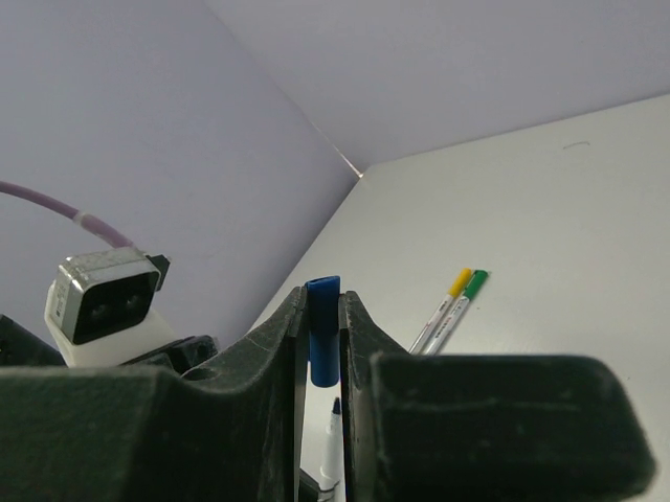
From the camera's point of view, which is nearer: point (70, 222) or point (295, 301)? Use a full sentence.
Answer: Depth-wise, of point (70, 222) and point (295, 301), the nearer is point (295, 301).
From the camera's point of view, which is nearer: point (532, 30) or point (45, 333)? Use a full sentence.
Answer: Depth-wise, of point (532, 30) and point (45, 333), the nearer is point (532, 30).
From the camera's point of view, which is nearer: point (261, 410) or point (419, 400)? Use a full sentence.
Answer: Depth-wise, of point (261, 410) and point (419, 400), the nearer is point (419, 400).
Judge whether point (434, 192) lies more than 40 centimeters away from the camera.
Answer: yes
How distant is point (295, 301) from point (45, 333)? Use a full sentence.
Answer: As the crow flies, point (45, 333) to point (295, 301) is 73 centimeters.
How long would a straight line from point (419, 400) to point (261, 410) be? Use a full sentence.
Answer: The direct distance between point (419, 400) and point (261, 410) works out to 3 centimeters.
I need the actual distance from point (532, 30) to point (434, 192), not the on-screen one. Use a full sentence.
Answer: Measured point to point, point (532, 30) and point (434, 192) are 27 centimeters apart.
